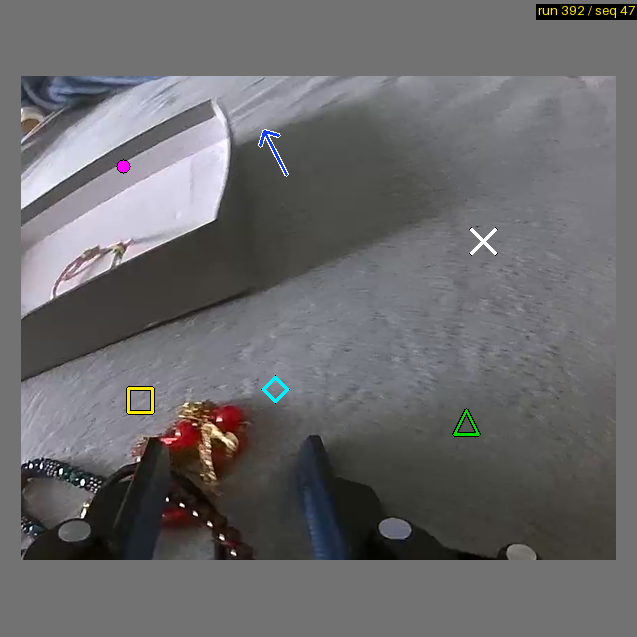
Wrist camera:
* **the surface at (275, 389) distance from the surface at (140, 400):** 5.8 cm
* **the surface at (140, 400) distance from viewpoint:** 15.7 cm
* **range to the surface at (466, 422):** 11.4 cm
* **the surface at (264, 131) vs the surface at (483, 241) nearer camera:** the surface at (483, 241)
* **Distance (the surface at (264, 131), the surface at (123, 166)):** 11.6 cm
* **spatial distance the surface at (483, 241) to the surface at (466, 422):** 7.7 cm
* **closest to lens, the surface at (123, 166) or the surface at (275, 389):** the surface at (275, 389)
